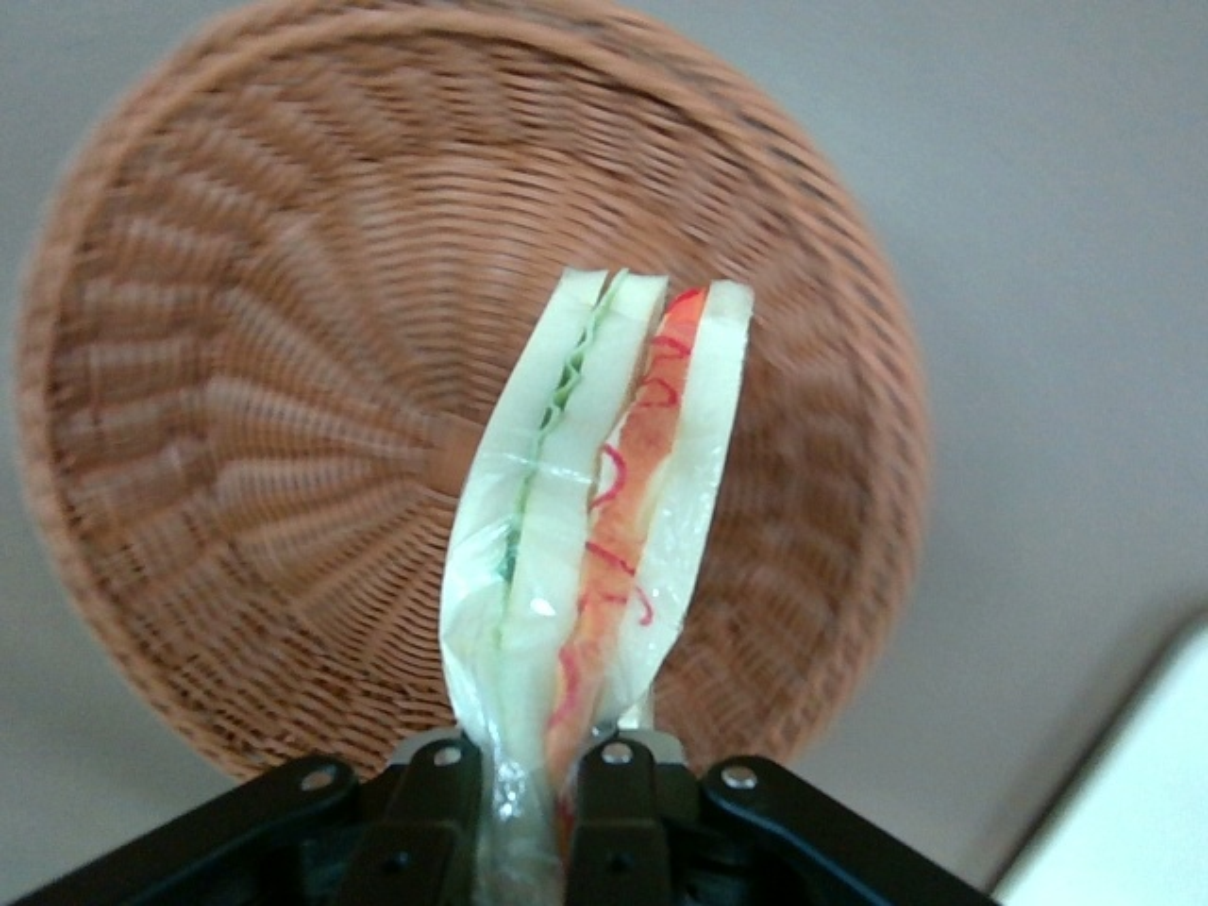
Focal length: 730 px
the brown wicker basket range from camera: 27 centimetres
